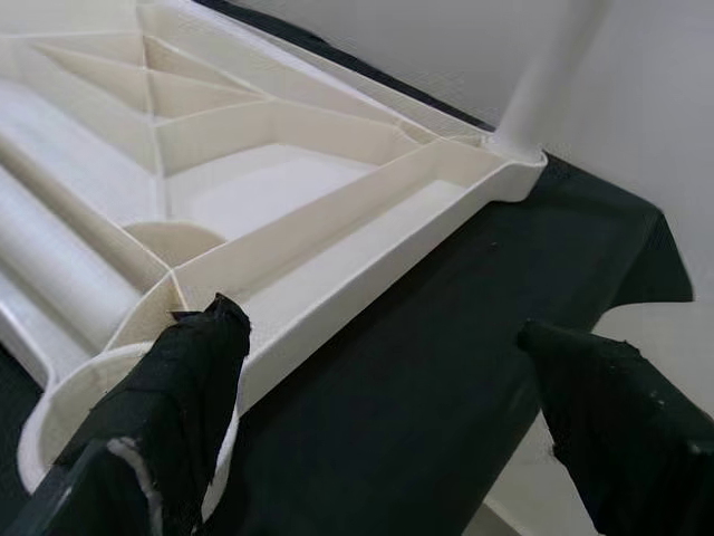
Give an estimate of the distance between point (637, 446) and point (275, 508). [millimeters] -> My estimate is 139 mm.
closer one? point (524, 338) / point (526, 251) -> The closer one is point (524, 338).
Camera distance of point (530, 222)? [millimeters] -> Approximately 383 mm.
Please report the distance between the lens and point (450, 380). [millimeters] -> Approximately 232 mm.
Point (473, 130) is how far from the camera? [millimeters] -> Somewhere near 394 mm.
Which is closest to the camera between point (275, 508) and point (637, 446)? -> That would be point (637, 446).
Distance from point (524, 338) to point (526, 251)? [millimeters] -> Around 257 mm, point to point.
